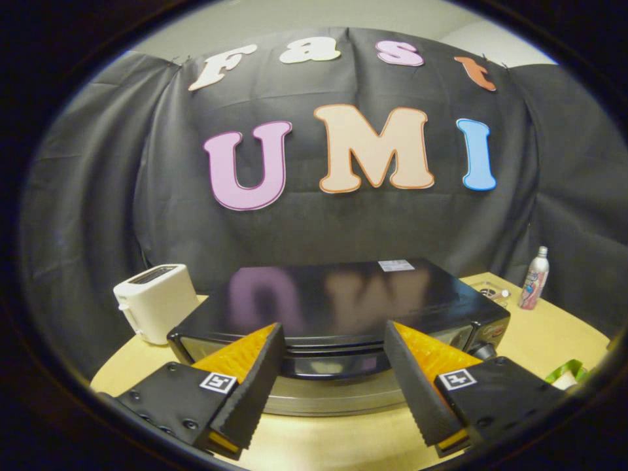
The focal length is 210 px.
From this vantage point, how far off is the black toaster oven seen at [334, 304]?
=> Estimated at 20.1 cm.
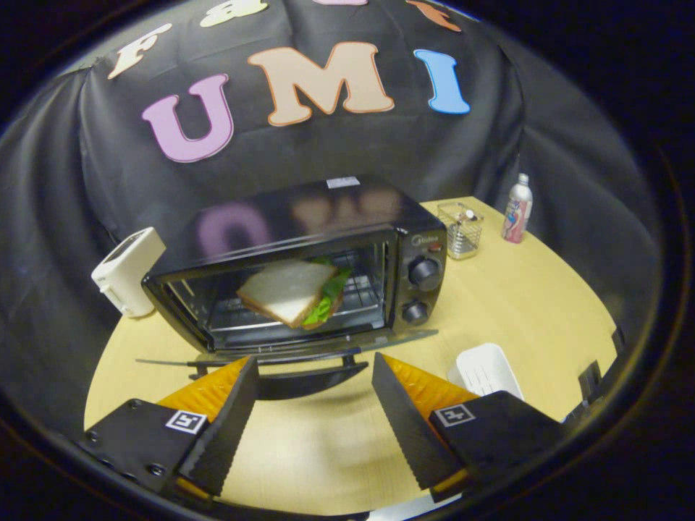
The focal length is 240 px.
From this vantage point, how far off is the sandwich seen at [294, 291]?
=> Estimated at 28.2 cm.
